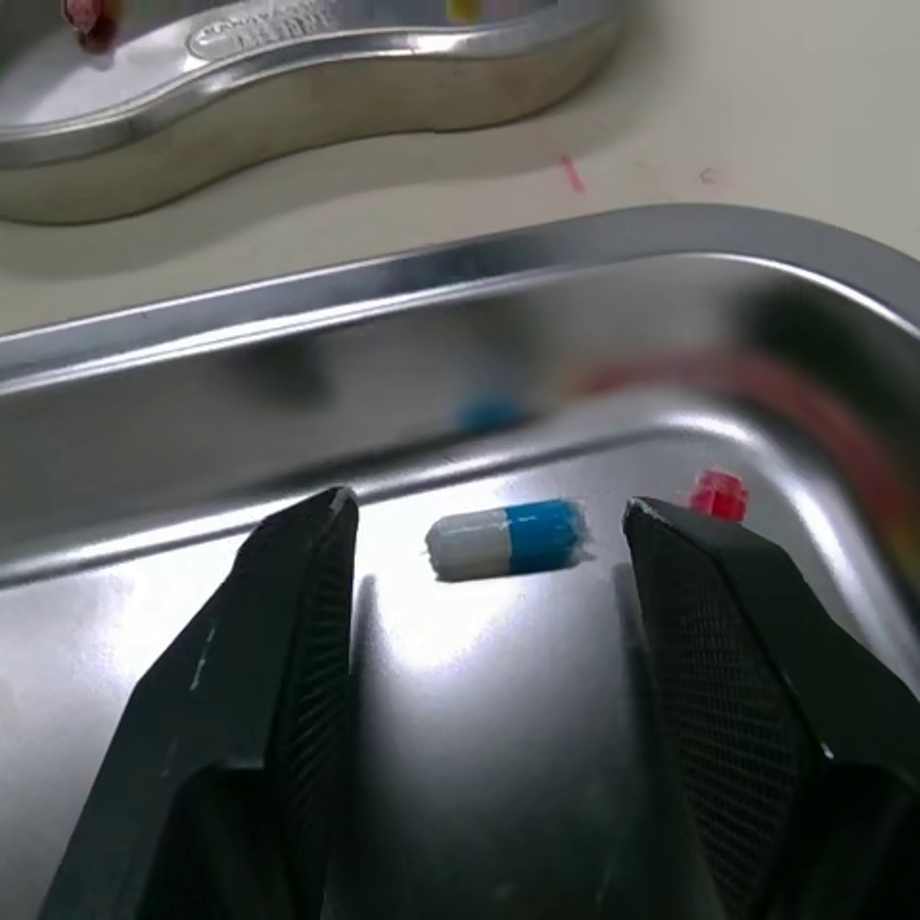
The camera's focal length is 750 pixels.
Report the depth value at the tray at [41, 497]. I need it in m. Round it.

0.11 metres.

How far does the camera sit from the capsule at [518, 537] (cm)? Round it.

11 centimetres.

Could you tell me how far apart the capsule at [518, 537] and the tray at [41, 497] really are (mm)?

71 millimetres.

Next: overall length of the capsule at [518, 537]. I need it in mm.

23 millimetres.

